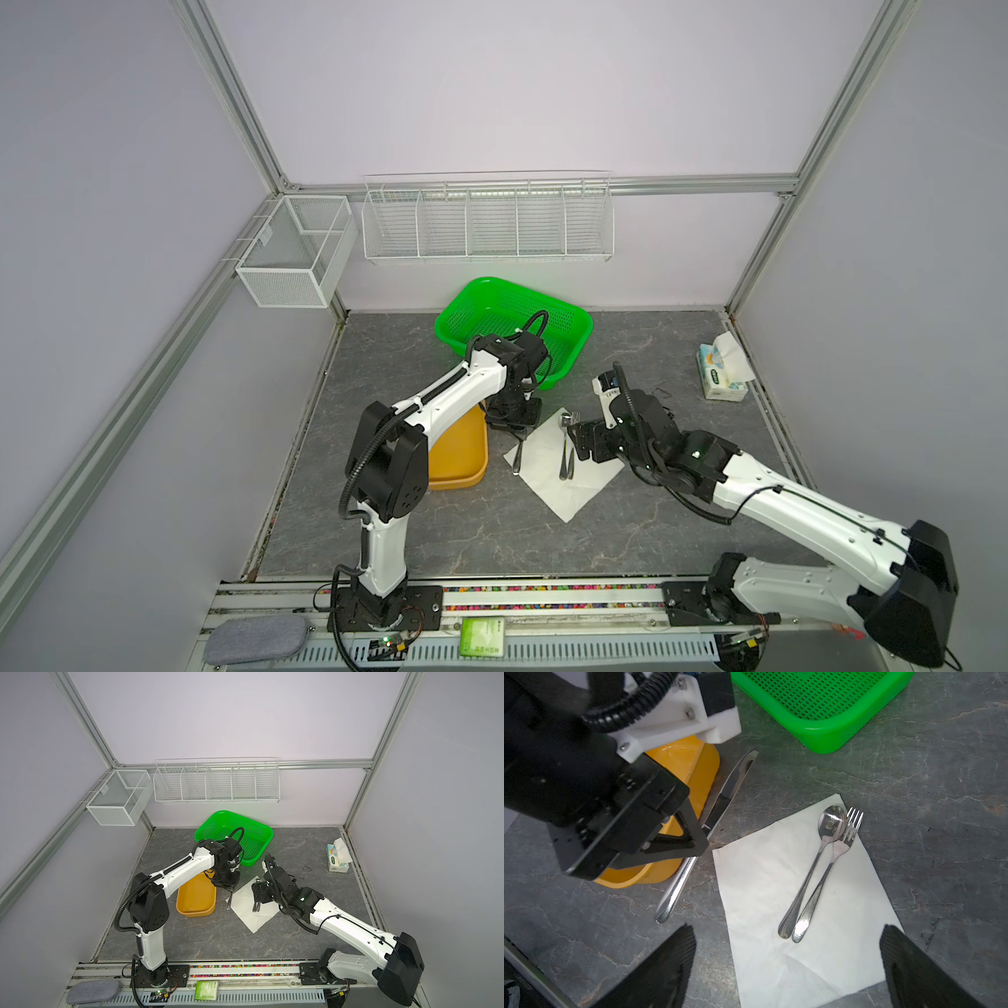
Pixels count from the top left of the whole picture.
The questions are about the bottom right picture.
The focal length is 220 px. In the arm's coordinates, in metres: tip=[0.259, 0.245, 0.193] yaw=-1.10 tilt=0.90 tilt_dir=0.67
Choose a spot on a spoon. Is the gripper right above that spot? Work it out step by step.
Spoon: at (812, 872)
Where the gripper would land: (821, 922)
Gap right in the image ≈ -0.008 m
Gap up in the image ≈ 0.053 m
Image right, in the arm's axes = (cos(yaw), sin(yaw)) = (cos(-1.10), sin(-1.10)) = (0.454, -0.891)
Image up, in the arm's axes = (-sin(yaw), cos(yaw)) = (0.891, 0.454)
Move = gap right × image right + gap up × image up = -0.008 × (0.454, -0.891) + 0.053 × (0.891, 0.454) = (0.044, 0.031) m
Goal = tip + move = (0.259, 0.245) + (0.044, 0.031) = (0.303, 0.276) m
Length of the move = √(0.044² + 0.031²) = 0.054 m
Lined up (within 0.02 m)? 0.054 ≥ 0.02, so no
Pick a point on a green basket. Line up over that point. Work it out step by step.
Green basket: at (826, 676)
Where the gripper would land: (821, 922)
Gap right in the image ≈ 0.035 m
Gap up in the image ≈ 0.362 m
Image right, in the arm's axes = (cos(yaw), sin(yaw)) = (cos(-1.10), sin(-1.10)) = (0.454, -0.891)
Image up, in the arm's axes = (-sin(yaw), cos(yaw)) = (0.891, 0.454)
Move = gap right × image right + gap up × image up = 0.035 × (0.454, -0.891) + 0.362 × (0.891, 0.454) = (0.338, 0.133) m
Goal = tip + move = (0.259, 0.245) + (0.338, 0.133) = (0.597, 0.378) m
Length of the move = √(0.338² + 0.133²) = 0.363 m
Lined up before moving (within 0.02 m)? 0.363 ≥ 0.02, so no
